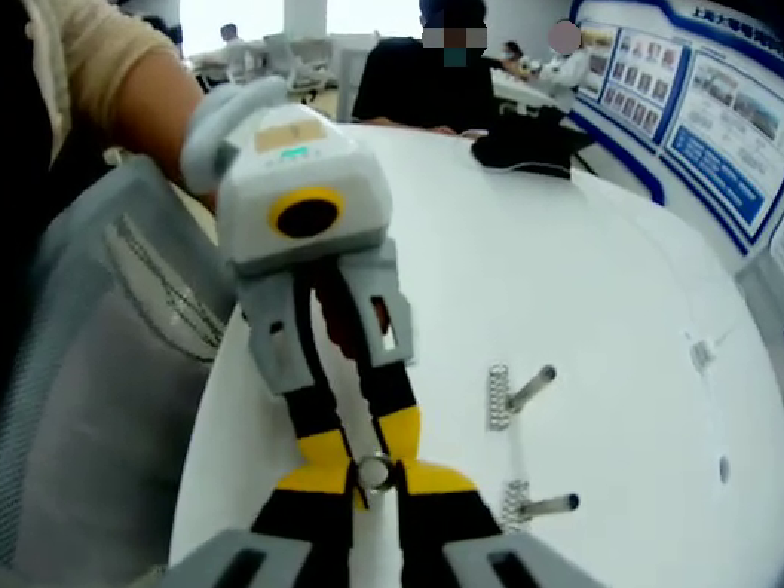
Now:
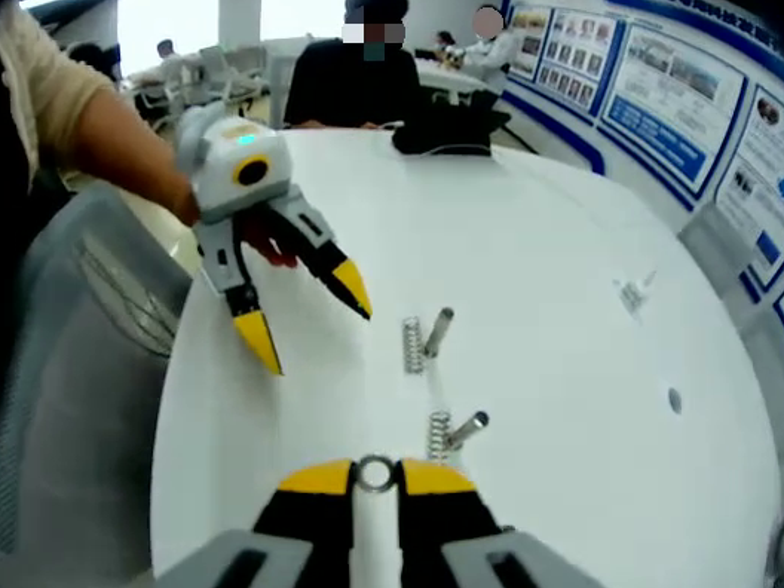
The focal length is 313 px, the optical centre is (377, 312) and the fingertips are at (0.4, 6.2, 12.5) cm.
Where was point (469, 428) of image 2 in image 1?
[555, 507]
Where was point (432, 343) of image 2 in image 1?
[520, 399]
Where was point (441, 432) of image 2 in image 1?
[515, 501]
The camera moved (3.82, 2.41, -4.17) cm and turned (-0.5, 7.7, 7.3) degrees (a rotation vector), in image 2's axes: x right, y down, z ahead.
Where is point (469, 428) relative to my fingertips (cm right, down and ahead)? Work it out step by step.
In image 1: (555, 507)
Lens distortion: too large to triangulate
Estimated depth ≈ 19.4 cm
Right of the camera ≈ 6.2 cm
Down from the camera ≈ 7.8 cm
Offset = (right, down, depth) - fingertips = (6.2, 7.8, 19.4) - (0.4, 6.2, 12.5) = (5.8, 1.6, 6.9) cm
Between the fingers? no
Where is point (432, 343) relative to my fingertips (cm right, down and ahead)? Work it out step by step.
In image 1: (520, 399)
Lens distortion: too large to triangulate
Estimated depth ≈ 26.7 cm
Right of the camera = (x - centre x) × depth / focal length = (432 - 377) × 26.7 / 313 = 4.7 cm
Down from the camera = (y - centre y) × depth / focal length = (343 - 312) × 26.7 / 313 = 2.6 cm
Offset = (right, down, depth) - fingertips = (4.7, 2.6, 26.7) - (0.4, 6.2, 12.5) = (4.3, -3.6, 14.2) cm
Between the fingers? no
